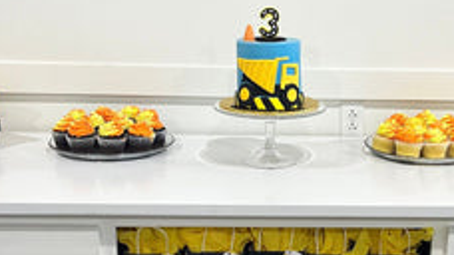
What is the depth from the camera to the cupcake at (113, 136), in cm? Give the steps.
Opposite edges: (113, 118), (113, 155)
Physical size parallel to the image plane ≈ 9.1 cm
Size in the image = 155 - 118 = 37 px
Focal length ≈ 780 px
Distance = focal length · physical size / size in the image = 780 · 9.1 / 37 = 191.8 cm
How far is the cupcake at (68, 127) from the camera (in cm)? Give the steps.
Opposite edges: (71, 110), (71, 150)
Physical size parallel to the image plane ≈ 9.8 cm
Size in the image = 150 - 110 = 40 px
Distance = focal length · physical size / size in the image = 780 · 9.8 / 40 = 191.1 cm
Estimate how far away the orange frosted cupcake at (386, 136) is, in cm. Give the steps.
Opposite edges: (397, 112), (383, 154)
Physical size parallel to the image plane ≈ 11.2 cm
Size in the image = √((397 - 383)² + (154 - 112)²) = 44 px
Distance = focal length · physical size / size in the image = 780 · 11.2 / 44 = 198.5 cm
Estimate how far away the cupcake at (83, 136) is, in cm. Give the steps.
Opposite edges: (83, 115), (83, 152)
Physical size parallel to the image plane ≈ 9.0 cm
Size in the image = 152 - 115 = 37 px
Distance = focal length · physical size / size in the image = 780 · 9.0 / 37 = 189.7 cm
